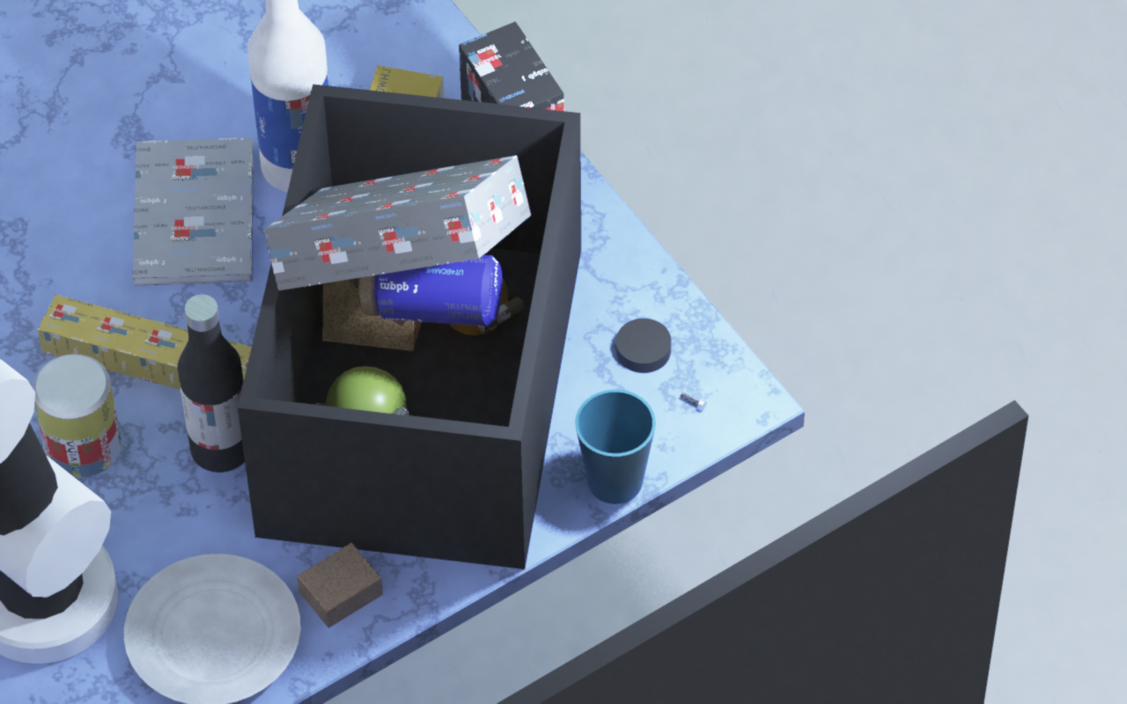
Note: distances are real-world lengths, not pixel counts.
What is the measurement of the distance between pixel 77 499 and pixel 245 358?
33.3cm

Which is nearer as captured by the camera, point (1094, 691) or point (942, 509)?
point (942, 509)

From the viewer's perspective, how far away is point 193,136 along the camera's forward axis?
406.0 centimetres

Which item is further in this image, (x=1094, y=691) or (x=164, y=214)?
(x=1094, y=691)

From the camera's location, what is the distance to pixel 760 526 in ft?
15.51

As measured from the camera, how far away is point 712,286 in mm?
4931

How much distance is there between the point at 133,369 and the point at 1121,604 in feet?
4.46

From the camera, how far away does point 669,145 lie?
16.596 ft

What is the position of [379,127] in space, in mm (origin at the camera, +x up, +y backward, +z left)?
(217, -3835, 177)

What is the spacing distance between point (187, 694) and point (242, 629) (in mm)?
89

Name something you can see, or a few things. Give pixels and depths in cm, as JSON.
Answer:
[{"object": "box", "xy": [397, 223], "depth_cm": 359.9}, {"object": "bottle", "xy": [210, 389], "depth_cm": 371.0}]

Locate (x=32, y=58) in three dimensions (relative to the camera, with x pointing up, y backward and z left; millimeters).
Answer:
(305, -4121, 551)

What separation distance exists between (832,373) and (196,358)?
1.34m

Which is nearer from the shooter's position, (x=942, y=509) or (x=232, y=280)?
(x=942, y=509)

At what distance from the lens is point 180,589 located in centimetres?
373.8

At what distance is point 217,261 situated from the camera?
3.95 metres

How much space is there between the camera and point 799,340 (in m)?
4.88

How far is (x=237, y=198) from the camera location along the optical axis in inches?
157.38
